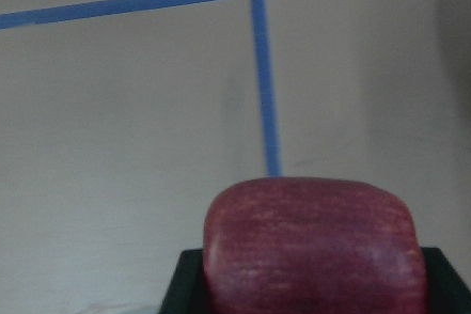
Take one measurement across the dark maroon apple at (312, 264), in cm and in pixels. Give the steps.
True span ≈ 6.0 cm
Edge pixels: (204, 264), (423, 264)
Span in pixels = 423 - 204 = 219 px
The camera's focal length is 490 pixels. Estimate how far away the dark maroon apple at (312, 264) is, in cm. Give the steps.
Depth = focal length × true span / span in pixels = 490 × 6.0 / 219 = 13.4 cm
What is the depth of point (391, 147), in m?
0.320
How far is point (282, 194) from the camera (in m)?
0.147
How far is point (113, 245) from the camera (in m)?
0.326
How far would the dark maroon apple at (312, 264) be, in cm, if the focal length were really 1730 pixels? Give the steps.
Depth = focal length × true span / span in pixels = 1730 × 6.0 / 219 = 47.4 cm
